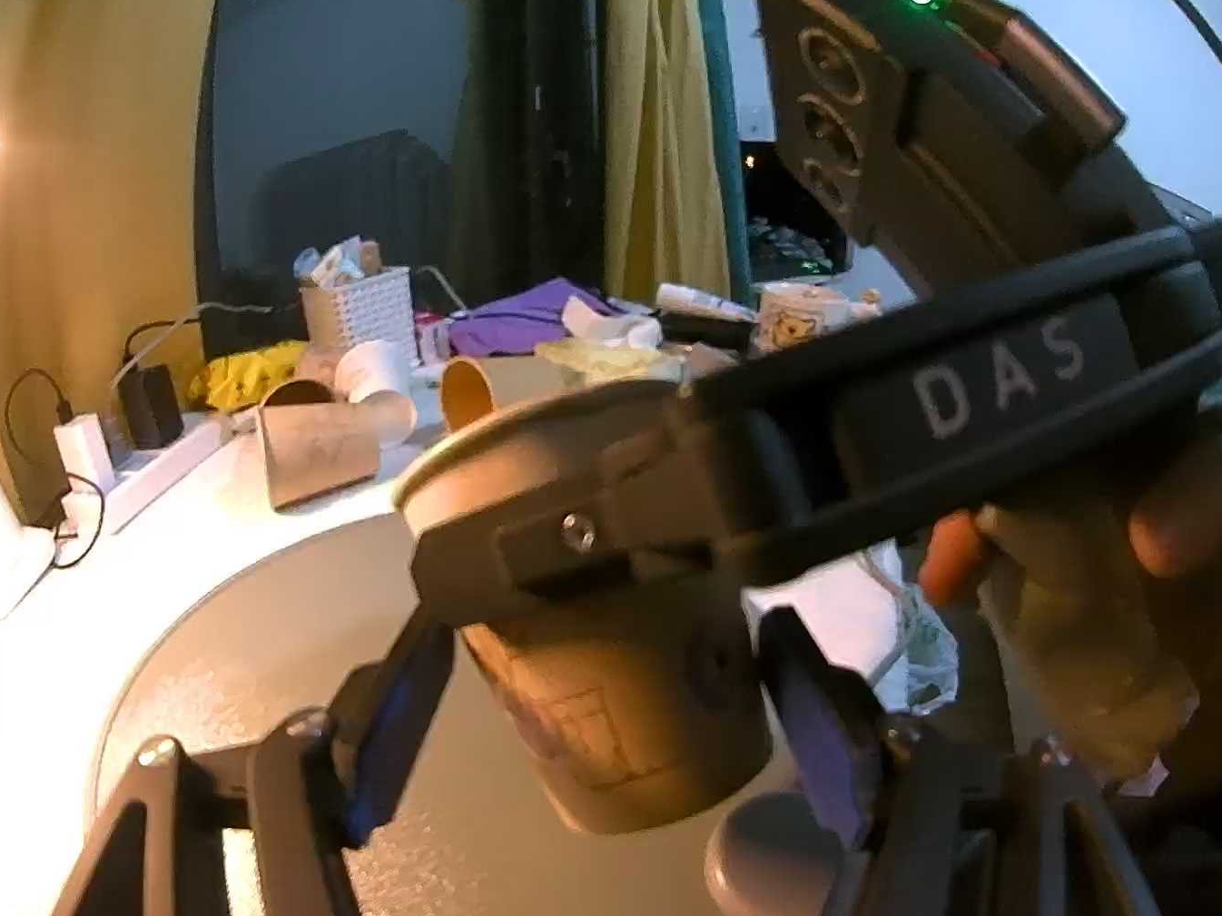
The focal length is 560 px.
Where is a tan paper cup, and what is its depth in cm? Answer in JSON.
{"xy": [476, 389], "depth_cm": 40.2}
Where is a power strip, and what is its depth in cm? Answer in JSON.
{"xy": [142, 475], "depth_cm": 33.5}
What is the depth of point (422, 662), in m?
0.095
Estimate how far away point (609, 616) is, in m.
0.090
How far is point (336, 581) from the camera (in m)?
0.265
